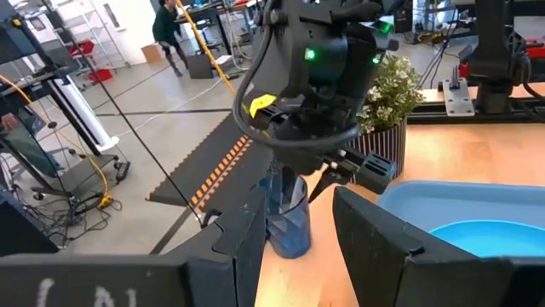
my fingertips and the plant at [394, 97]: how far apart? Roughly 358mm
